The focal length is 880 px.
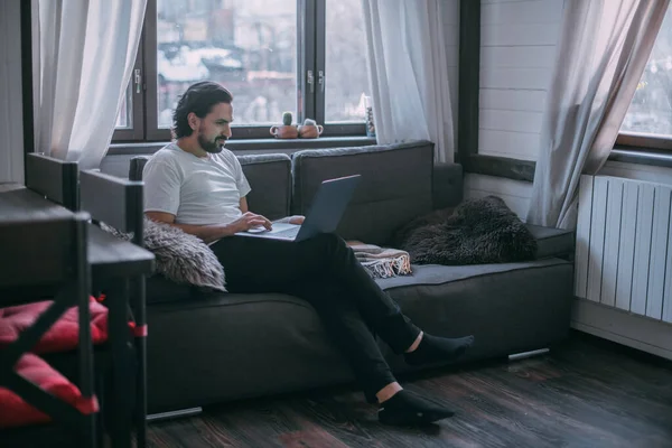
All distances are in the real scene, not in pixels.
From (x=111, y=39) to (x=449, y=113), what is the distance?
1.75 meters

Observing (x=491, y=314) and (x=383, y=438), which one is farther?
(x=491, y=314)

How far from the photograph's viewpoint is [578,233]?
3.80 metres

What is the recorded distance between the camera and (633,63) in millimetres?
3594

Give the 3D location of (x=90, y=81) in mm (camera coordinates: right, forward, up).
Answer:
(-968, 3471, 562)

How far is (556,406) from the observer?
312 cm

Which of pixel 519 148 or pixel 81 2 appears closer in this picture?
pixel 81 2

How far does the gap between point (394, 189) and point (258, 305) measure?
1.22 meters

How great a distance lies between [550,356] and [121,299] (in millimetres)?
2338

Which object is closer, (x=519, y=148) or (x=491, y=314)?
(x=491, y=314)

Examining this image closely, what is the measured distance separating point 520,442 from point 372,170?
1.54 m

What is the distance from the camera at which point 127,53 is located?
3518mm

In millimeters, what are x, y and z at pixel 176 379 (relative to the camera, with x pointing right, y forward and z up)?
(-524, 2895, -509)

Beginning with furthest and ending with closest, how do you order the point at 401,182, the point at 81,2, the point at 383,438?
the point at 401,182, the point at 81,2, the point at 383,438

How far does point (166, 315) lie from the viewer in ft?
9.37

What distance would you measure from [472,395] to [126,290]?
5.68 ft

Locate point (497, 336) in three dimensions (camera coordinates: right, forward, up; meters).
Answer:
(0.65, 3.56, -0.45)

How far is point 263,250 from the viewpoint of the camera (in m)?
3.09

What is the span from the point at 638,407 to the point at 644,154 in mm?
1079

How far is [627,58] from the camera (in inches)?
142

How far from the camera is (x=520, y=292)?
3600mm

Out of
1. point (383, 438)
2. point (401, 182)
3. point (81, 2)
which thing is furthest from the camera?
point (401, 182)

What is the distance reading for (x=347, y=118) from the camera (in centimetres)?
453
